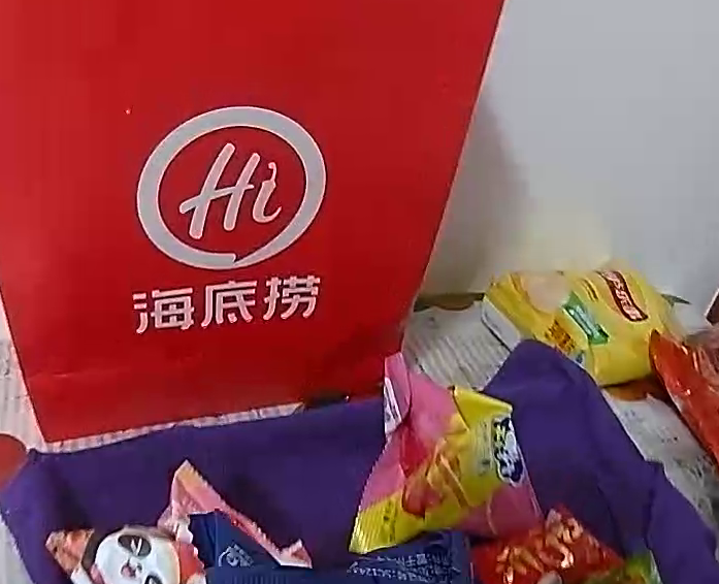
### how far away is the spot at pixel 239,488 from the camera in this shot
Around 31.2 cm

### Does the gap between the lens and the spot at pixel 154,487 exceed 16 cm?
Yes

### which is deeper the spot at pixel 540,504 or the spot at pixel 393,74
The spot at pixel 540,504

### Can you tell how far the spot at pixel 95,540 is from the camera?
Around 22.6 cm

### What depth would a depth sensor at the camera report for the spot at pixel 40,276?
Around 27.3 cm

